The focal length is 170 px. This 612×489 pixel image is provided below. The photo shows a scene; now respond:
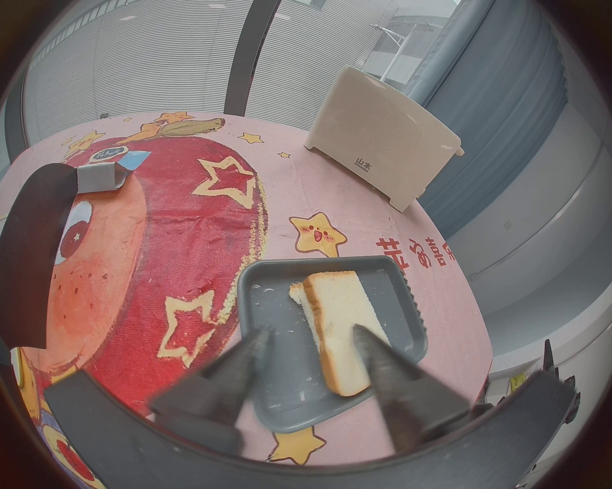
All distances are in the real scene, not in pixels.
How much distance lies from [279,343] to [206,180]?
0.548 ft

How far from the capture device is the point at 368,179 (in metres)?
0.27

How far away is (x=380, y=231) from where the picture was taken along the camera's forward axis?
0.22 metres

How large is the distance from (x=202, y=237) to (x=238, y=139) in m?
0.19

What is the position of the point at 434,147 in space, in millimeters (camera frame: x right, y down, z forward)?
(194, -146, 192)

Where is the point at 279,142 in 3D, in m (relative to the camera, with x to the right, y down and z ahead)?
(-0.048, -0.177, 0.261)

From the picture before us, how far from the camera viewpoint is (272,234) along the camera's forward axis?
0.482 ft

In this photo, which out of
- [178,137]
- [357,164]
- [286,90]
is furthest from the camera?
[286,90]

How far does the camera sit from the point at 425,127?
18.1 centimetres

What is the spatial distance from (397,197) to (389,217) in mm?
49

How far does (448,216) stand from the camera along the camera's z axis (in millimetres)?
1178

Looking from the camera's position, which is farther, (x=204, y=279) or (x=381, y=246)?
(x=381, y=246)

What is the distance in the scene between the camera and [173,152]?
15.9 cm

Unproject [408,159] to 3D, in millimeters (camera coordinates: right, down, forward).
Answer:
(161, -133, 220)

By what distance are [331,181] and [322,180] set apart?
0.01m

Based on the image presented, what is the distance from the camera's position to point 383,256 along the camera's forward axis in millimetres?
169

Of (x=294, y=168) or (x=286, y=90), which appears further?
(x=286, y=90)

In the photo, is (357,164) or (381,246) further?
(357,164)

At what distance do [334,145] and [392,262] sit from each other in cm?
21.3

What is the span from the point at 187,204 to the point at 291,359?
0.15m

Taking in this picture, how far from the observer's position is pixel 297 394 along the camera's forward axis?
8.1 cm

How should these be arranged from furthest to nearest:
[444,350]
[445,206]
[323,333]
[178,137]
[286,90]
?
[445,206], [286,90], [178,137], [444,350], [323,333]

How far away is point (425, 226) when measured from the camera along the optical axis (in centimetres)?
30.2
